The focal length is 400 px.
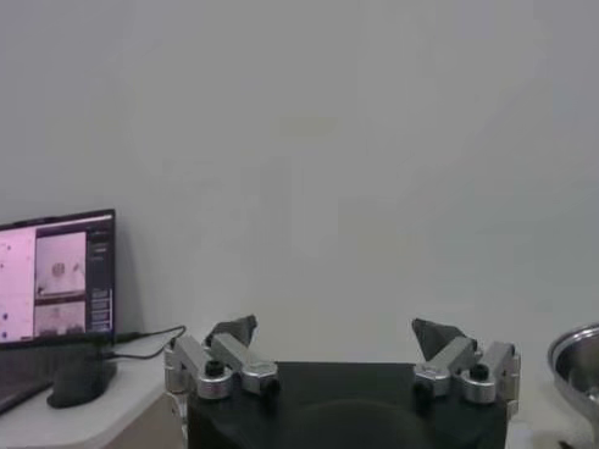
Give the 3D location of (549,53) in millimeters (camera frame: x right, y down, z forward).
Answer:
(396, -271, 610)

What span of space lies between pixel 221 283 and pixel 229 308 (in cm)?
4.7

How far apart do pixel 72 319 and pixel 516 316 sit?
2.552ft

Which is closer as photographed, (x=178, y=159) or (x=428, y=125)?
(x=428, y=125)

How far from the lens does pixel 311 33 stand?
692 millimetres

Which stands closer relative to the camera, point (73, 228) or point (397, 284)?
point (397, 284)

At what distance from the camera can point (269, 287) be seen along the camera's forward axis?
0.73m

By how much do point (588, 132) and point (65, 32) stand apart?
95.1cm

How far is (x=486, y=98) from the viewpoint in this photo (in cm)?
63.5

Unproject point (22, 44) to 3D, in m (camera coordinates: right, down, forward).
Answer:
(-0.542, -0.353, 0.811)

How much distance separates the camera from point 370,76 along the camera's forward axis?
67.4cm

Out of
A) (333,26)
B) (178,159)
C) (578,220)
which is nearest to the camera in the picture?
(578,220)

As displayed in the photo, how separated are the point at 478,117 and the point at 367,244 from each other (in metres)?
0.28

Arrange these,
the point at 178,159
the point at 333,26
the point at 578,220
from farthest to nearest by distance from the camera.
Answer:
the point at 178,159 → the point at 333,26 → the point at 578,220

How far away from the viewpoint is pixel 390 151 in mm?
672

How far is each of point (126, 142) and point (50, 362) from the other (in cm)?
40.2

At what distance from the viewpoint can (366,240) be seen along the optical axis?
68.8cm

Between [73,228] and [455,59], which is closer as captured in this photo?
[455,59]

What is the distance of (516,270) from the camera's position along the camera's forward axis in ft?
2.09

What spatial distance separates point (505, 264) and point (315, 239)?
319mm

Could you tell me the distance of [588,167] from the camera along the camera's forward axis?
605 millimetres

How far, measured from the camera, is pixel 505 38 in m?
0.62

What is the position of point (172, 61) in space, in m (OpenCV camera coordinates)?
(-0.232, -0.299, 0.749)
